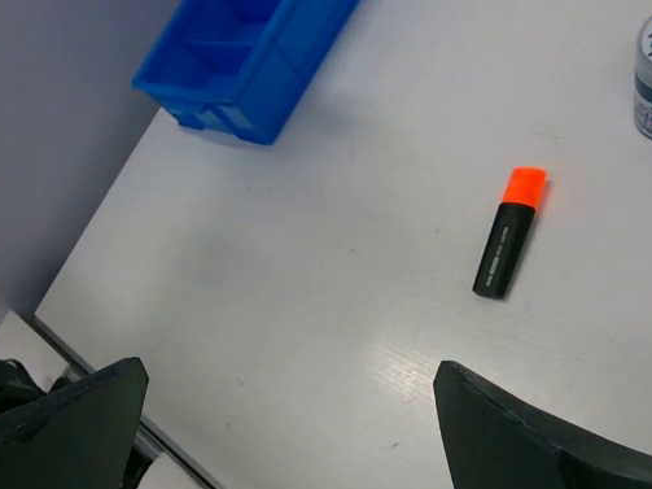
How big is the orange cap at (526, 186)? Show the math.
True size: about 2.5 cm
Opposite edges: (509, 182), (543, 191)
Size in pixels = sqrt((543 - 509)^2 + (191 - 182)^2) = 35 px
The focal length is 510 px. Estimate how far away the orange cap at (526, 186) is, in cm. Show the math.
Distance = focal length * true size / size in pixels = 510 * 2.5 / 35 = 36.4 cm
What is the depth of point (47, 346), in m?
0.642
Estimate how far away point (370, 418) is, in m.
0.396
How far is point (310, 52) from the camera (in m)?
0.566
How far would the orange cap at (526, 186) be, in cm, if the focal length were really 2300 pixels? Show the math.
Distance = focal length * true size / size in pixels = 2300 * 2.5 / 35 = 164.3 cm
